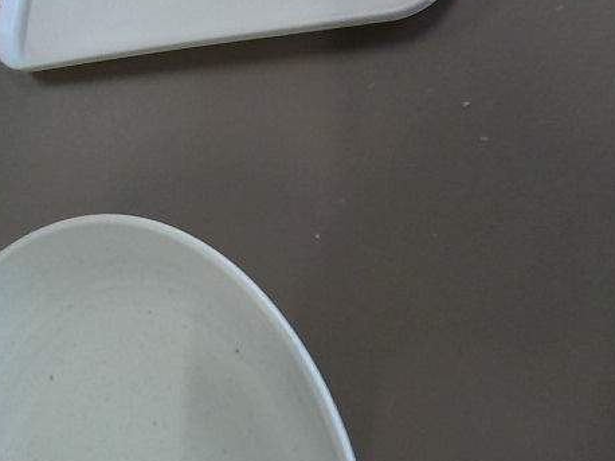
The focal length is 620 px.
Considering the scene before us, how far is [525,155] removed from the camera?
262 mm

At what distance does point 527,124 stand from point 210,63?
0.17 m

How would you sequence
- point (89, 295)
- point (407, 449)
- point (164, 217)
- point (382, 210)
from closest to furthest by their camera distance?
1. point (89, 295)
2. point (407, 449)
3. point (382, 210)
4. point (164, 217)

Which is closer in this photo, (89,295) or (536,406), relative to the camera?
(89,295)

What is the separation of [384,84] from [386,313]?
0.11m

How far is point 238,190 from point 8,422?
0.493 feet

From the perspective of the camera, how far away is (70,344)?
0.22 metres

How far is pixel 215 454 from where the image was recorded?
0.622 ft

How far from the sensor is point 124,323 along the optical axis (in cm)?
20.8

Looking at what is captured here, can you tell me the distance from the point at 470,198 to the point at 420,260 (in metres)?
0.03

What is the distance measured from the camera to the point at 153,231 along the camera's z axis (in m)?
0.20

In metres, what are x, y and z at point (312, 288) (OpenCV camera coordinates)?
(0.002, 0.027, 0.294)

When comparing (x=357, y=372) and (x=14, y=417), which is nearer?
(x=14, y=417)

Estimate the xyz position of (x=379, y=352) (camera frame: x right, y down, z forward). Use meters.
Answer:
(0.032, 0.054, 0.275)

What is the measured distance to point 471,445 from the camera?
0.25 meters

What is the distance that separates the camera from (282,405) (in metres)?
0.18

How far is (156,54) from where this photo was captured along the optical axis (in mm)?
362

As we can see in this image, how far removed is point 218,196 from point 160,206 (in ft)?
0.12

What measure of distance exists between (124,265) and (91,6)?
0.25 m

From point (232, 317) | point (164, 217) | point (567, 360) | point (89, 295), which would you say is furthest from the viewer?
point (164, 217)

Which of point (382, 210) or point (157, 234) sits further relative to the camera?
point (382, 210)

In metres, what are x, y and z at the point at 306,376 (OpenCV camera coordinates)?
(0.000, 0.042, 0.180)

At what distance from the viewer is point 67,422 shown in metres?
0.21
